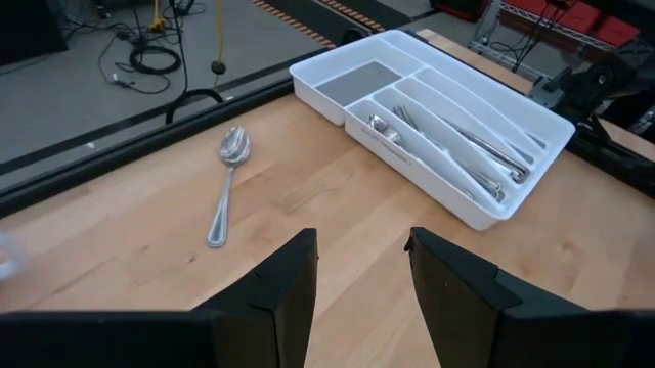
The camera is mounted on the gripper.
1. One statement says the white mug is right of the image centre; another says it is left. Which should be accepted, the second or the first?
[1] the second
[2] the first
1
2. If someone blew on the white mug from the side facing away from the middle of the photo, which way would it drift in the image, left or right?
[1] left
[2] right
2
